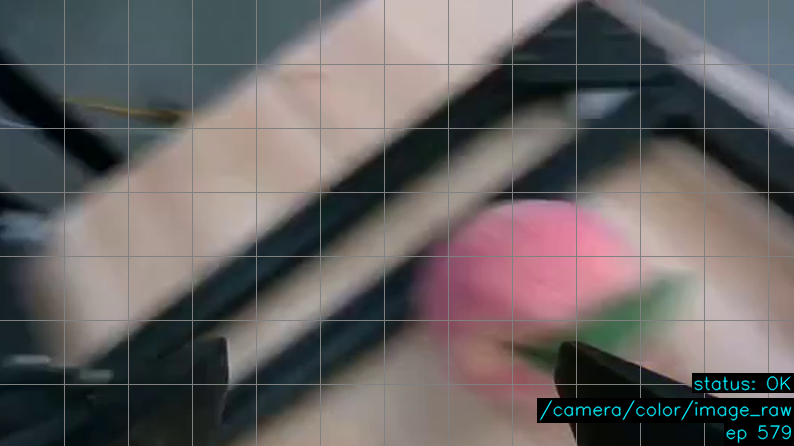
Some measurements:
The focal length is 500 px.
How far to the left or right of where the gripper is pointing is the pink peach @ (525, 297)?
0.044 m to the right

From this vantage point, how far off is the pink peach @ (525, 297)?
0.163 m

